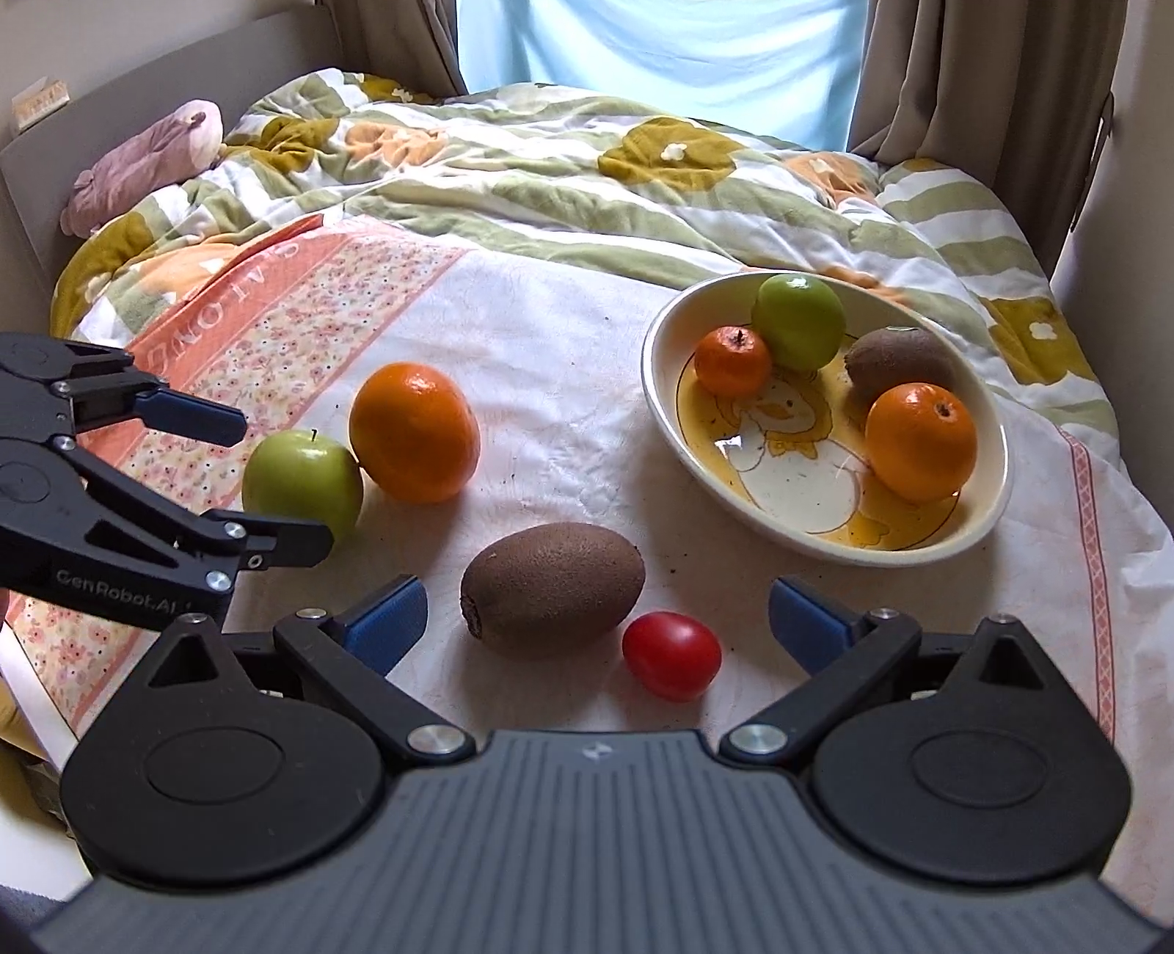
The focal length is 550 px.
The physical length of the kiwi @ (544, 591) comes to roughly 67 mm.
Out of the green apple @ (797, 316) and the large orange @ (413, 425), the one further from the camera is the green apple.
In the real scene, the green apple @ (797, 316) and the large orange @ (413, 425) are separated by 194 mm, point to point.
